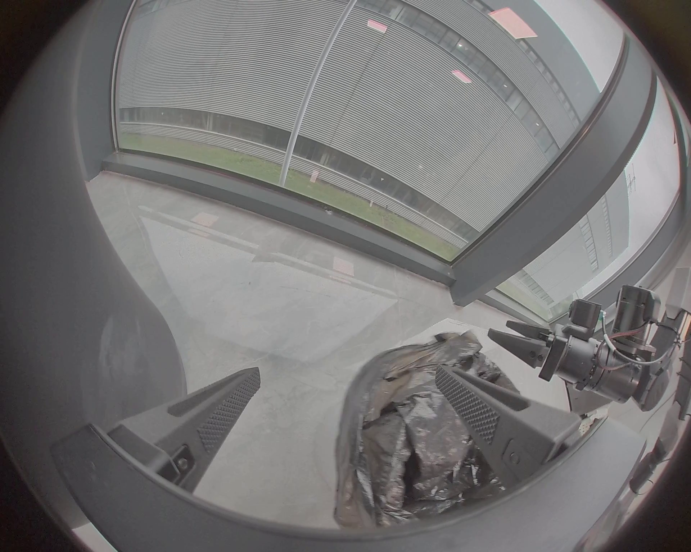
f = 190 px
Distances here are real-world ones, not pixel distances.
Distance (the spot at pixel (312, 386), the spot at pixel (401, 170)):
53.2 centimeters
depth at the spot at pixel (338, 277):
47.3 centimeters
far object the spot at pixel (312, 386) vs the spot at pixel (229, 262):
the spot at pixel (229, 262)
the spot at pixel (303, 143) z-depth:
39.5 centimeters
